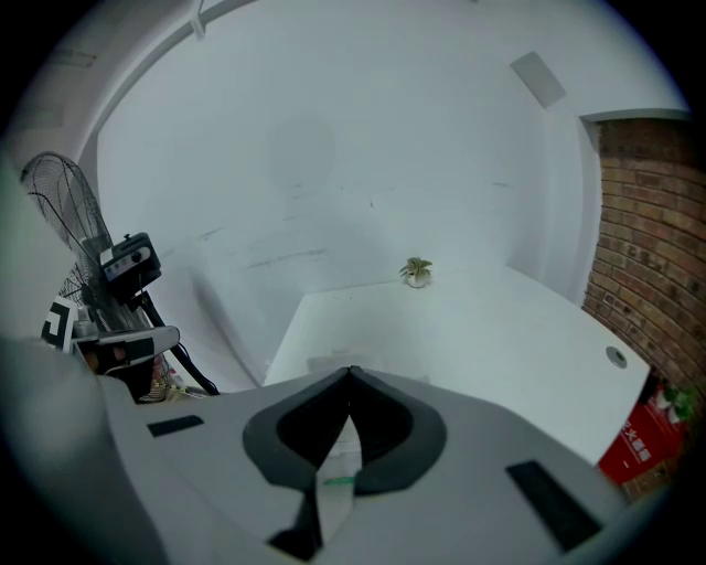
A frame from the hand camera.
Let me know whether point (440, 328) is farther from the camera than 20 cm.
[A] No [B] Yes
[B] Yes
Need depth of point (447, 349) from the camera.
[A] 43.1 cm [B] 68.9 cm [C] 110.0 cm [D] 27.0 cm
[D] 27.0 cm
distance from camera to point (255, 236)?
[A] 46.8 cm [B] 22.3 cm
[A] 46.8 cm
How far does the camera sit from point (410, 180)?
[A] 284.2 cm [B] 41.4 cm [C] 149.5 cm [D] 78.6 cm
[B] 41.4 cm
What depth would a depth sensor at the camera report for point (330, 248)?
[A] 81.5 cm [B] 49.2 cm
[B] 49.2 cm
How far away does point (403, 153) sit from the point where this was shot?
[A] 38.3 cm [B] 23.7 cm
[A] 38.3 cm
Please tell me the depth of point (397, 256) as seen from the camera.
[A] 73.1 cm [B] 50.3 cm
[B] 50.3 cm
